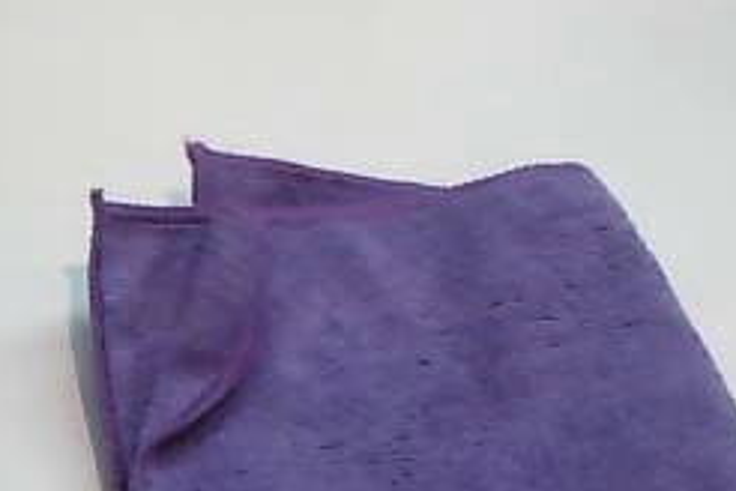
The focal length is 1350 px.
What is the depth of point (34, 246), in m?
0.376
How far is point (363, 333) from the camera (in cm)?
35.4
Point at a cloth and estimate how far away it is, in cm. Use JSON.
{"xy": [447, 435], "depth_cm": 33.1}
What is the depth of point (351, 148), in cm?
42.8
